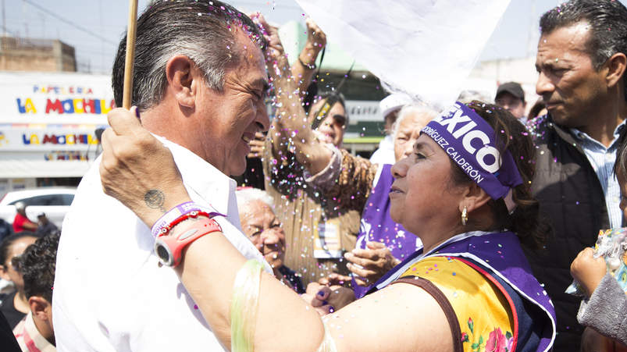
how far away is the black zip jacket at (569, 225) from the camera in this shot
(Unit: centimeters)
Around 126.8 centimeters.
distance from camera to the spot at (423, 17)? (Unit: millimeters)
Around 843 millimeters.
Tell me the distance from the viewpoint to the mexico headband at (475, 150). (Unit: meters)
Around 0.906 meters.
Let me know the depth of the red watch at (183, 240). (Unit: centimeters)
Around 63.7 centimeters.
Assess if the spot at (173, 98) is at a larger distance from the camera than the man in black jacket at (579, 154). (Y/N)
N.
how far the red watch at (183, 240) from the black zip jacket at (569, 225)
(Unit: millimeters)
Around 869 millimeters.
